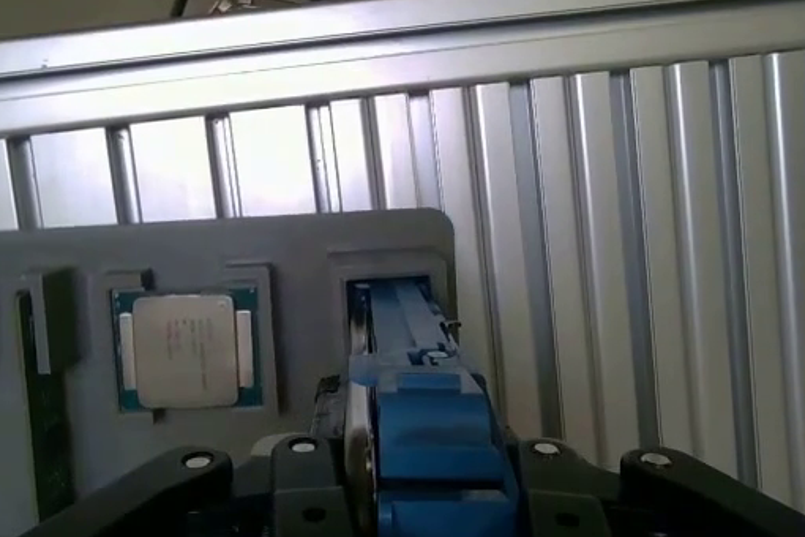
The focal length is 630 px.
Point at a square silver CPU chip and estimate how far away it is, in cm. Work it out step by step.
Location: (185, 332)
Edges: (186, 296), (186, 408)
Size in the image = 408 - 296 = 112 px
Physical size ≈ 4.1 cm
Depth = focal length · physical size / size in the image = 630 · 4.1 / 112 = 23.1 cm
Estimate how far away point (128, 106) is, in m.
0.24
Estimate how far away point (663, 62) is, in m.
0.25
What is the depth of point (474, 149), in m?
0.25
